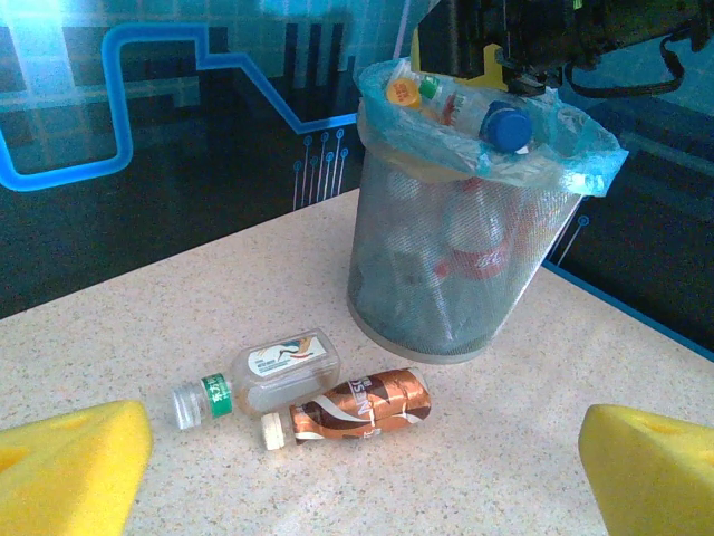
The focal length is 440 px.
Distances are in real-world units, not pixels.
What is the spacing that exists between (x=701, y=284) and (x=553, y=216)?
433 millimetres

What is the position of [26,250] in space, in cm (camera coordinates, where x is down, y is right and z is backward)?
(-1.8, -35.6, -46.2)

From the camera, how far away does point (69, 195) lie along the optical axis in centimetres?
46.8

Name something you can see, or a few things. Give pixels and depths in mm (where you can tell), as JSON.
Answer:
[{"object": "bag", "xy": [580, 168], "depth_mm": 352}, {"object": "clear bottle", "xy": [273, 369]}, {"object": "brown bottle", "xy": [357, 408], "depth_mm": 407}, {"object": "bin", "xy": [446, 290], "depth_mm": 454}]

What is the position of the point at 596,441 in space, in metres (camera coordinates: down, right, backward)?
(0.035, 0.049, -0.087)

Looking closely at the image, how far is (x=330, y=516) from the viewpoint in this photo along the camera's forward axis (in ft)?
1.238

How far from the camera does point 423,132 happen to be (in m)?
0.357

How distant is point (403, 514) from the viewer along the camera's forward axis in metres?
0.389

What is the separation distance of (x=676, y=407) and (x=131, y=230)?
2.392ft

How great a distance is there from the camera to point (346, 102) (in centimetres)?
71.6

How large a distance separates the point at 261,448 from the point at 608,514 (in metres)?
0.381

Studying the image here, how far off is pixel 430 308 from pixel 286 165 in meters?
0.355

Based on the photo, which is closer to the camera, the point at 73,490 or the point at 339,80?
the point at 73,490

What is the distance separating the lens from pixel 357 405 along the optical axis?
0.408 metres

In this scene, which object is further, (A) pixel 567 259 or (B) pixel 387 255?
(A) pixel 567 259

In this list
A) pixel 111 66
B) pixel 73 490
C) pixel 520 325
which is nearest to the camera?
pixel 73 490

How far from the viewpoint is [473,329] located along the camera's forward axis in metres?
0.497

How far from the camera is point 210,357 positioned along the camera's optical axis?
48.7cm
